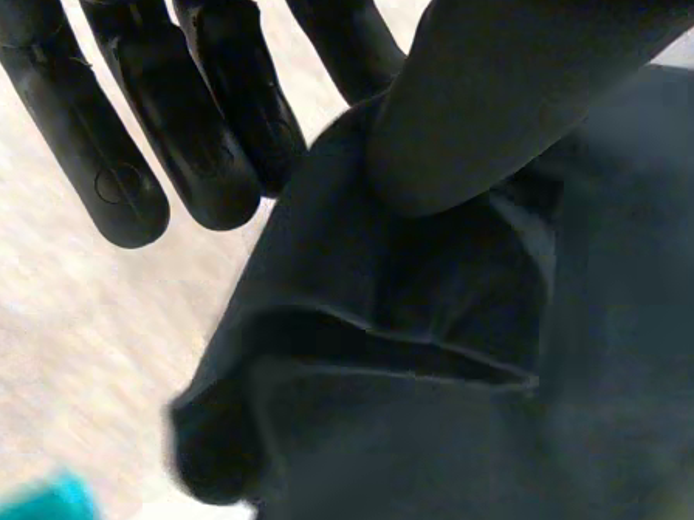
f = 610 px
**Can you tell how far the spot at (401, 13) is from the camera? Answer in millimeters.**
902 mm

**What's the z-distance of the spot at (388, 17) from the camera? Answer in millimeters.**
891 mm

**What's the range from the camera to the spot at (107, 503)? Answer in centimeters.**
68.2 cm

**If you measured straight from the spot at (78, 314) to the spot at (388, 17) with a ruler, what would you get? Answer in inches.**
23.6 in

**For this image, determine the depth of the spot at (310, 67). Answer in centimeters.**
83.0 cm

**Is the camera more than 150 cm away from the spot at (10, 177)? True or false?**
False

